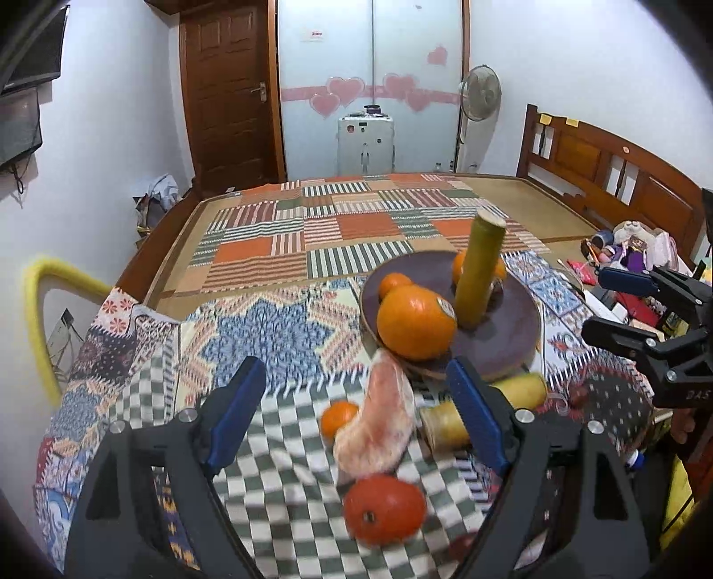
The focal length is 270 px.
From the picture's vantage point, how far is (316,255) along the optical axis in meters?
0.725

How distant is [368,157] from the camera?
164.3 centimetres

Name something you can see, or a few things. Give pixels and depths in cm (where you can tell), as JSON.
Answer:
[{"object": "pink pomelo segment", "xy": [379, 422], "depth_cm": 16.9}, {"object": "yellow padded rail", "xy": [33, 313]}, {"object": "sticker", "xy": [445, 307], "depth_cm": 20.4}, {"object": "red tomato", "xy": [385, 508], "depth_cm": 11.1}, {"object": "patterned patchwork cloth", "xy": [250, 330], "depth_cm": 28.0}, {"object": "striped mat", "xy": [338, 232], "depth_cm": 82.1}]

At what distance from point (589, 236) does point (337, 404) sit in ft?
4.286

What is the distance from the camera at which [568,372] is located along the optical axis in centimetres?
21.4

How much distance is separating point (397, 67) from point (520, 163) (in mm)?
1148

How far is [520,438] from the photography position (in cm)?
6.2

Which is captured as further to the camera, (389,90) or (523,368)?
(389,90)

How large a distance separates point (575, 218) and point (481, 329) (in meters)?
1.310

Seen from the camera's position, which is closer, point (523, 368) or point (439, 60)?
point (523, 368)

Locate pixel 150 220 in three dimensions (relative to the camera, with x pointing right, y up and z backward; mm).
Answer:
(-1318, 426, -1339)

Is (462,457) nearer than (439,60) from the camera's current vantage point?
Yes

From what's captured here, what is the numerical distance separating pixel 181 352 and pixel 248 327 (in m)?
0.089

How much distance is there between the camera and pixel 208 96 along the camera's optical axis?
5.855 ft

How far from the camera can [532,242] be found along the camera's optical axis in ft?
2.622

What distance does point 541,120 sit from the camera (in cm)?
112.1

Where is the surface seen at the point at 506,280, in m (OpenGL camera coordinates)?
(0.181, 0.008, -0.299)

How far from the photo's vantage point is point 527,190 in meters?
1.273
